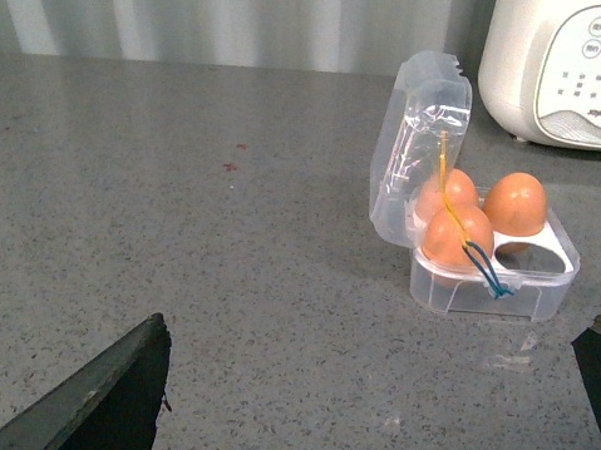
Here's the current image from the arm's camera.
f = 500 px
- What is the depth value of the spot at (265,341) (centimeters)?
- Approximately 28.0 cm.
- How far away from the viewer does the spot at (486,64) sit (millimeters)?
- Approximately 567 mm.
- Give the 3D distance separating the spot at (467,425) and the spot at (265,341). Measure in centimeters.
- ~11.4 cm
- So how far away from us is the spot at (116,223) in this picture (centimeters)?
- The depth is 38.0 cm.
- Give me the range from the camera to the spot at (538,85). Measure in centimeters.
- 46.4 cm, roughly.
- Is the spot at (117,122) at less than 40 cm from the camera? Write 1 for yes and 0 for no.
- 0
